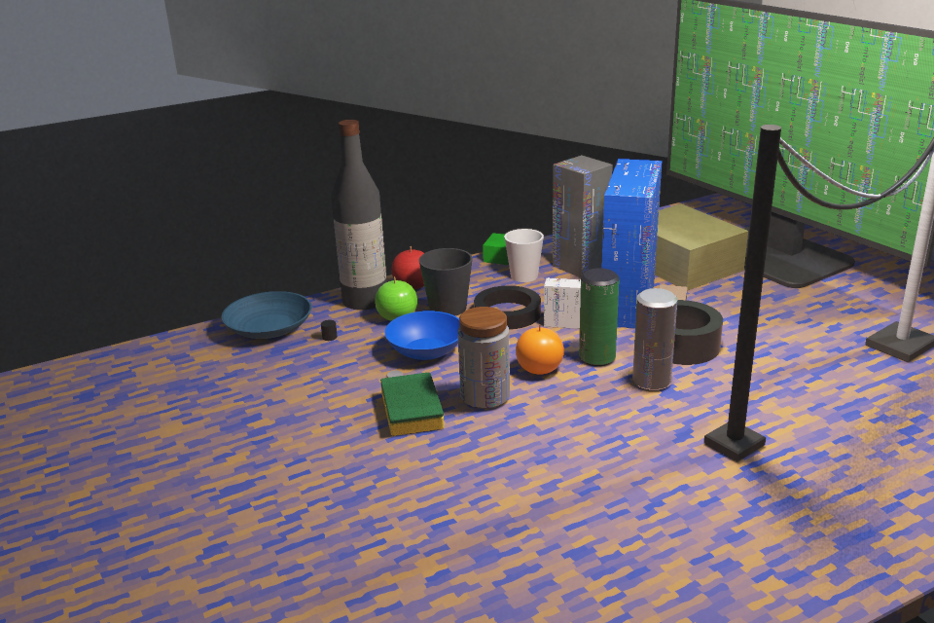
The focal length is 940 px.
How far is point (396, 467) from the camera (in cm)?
115.5
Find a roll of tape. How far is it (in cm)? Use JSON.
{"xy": [514, 297], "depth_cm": 153.4}
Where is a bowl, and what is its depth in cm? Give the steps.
Location: (267, 314)
Edges: (222, 319), (310, 310)
Size in pixels = sqrt((310 - 222)^2 + (319 - 310)^2) = 88 px
Physical size ≈ 13.7 cm
Depth = focal length * physical size / size in pixels = 940 * 13.7 / 88 = 146.3 cm
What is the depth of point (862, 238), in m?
1.502
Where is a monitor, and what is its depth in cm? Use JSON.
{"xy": [823, 112], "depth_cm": 149.5}
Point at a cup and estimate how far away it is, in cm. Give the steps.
Location: (447, 282)
Edges: (423, 278), (468, 283)
Size in pixels = sqrt((468 - 423)^2 + (283 - 278)^2) = 45 px
Physical size ≈ 7.2 cm
Depth = focal length * physical size / size in pixels = 940 * 7.2 / 45 = 150.4 cm
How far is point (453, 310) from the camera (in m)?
1.498
